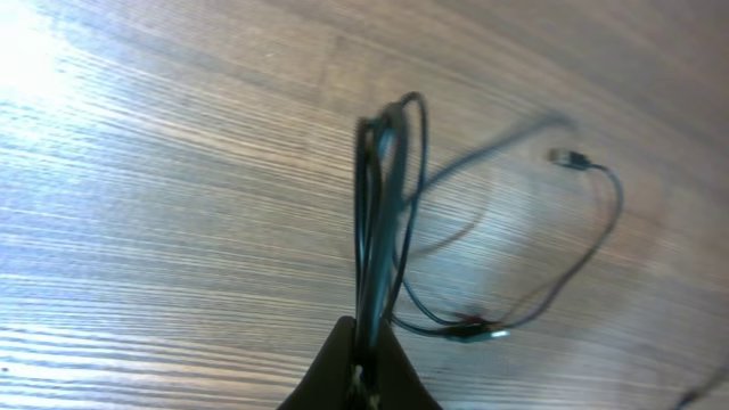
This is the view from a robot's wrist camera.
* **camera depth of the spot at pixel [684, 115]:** 0.379 m.
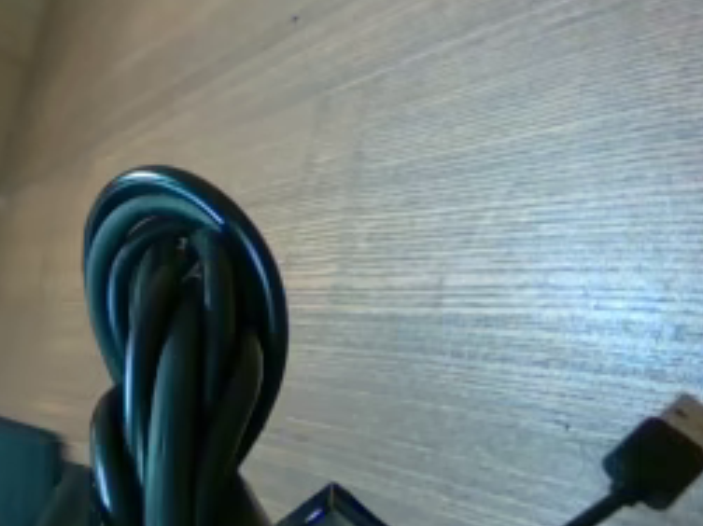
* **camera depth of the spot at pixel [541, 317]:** 0.296 m.
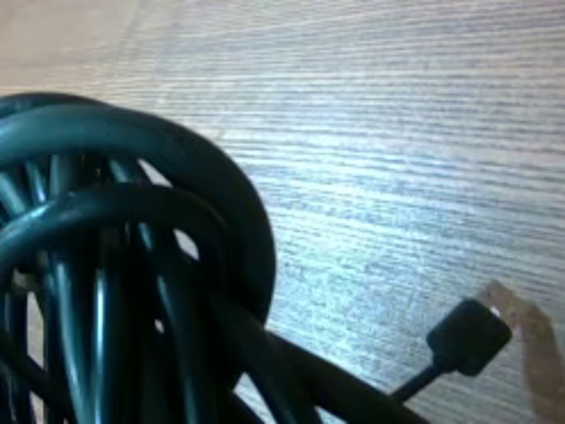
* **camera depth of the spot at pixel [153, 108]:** 0.347 m.
